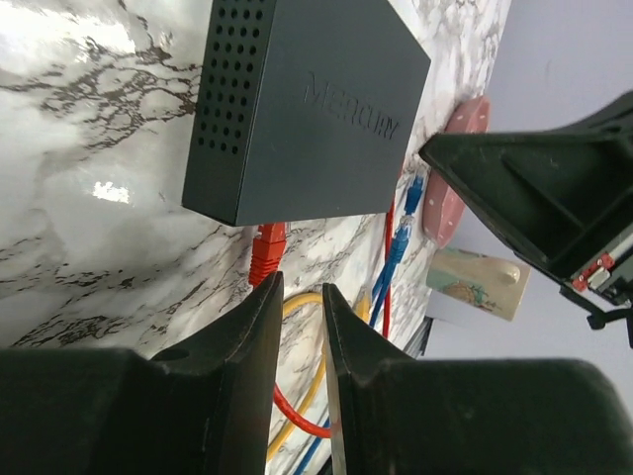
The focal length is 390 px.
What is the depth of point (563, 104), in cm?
56.8
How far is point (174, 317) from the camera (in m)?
0.151
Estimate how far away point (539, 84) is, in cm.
57.5
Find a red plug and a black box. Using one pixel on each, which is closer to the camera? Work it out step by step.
Red plug: at (269, 244), depth ≈ 16.3 cm
Black box: at (313, 83), depth ≈ 13.9 cm
Compare the depths: 13.9 < 16.3
Answer: black box
